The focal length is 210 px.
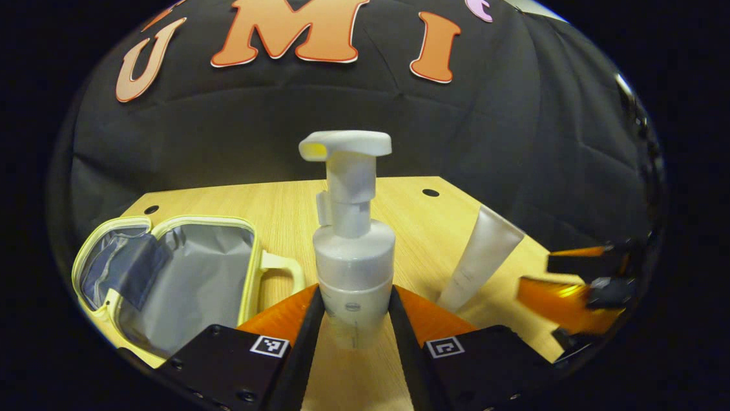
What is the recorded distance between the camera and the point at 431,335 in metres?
0.076

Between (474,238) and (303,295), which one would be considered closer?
(303,295)

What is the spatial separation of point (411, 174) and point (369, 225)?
0.644 m

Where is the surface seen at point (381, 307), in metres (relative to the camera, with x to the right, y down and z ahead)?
(0.011, 0.076, 0.120)

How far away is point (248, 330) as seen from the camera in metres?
0.071

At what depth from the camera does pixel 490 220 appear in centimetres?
17.4

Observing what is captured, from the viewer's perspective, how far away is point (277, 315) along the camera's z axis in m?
0.093

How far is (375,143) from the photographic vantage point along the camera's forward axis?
8.3 cm

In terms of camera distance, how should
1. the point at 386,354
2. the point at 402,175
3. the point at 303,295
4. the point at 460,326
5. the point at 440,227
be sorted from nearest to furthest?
1. the point at 460,326
2. the point at 303,295
3. the point at 386,354
4. the point at 440,227
5. the point at 402,175

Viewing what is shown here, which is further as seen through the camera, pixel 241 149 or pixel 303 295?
pixel 241 149

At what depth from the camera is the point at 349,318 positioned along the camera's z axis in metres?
0.115

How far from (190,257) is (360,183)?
0.374 meters

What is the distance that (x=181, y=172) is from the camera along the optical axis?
0.448 metres

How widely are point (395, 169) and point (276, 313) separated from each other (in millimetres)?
638

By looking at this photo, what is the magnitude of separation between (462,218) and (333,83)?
1.637ft

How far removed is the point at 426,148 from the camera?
2.117ft

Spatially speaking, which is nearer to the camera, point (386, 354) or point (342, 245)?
point (342, 245)

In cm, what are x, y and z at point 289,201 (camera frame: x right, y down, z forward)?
(-18.8, -1.0, 48.9)

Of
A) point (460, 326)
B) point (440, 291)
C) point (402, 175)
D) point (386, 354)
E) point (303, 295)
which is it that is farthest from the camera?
point (402, 175)

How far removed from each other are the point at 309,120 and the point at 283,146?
0.352 feet

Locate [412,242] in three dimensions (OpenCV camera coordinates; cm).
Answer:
(9.1, 8.0, 38.1)

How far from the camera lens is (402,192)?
0.595m

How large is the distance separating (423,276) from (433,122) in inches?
20.73
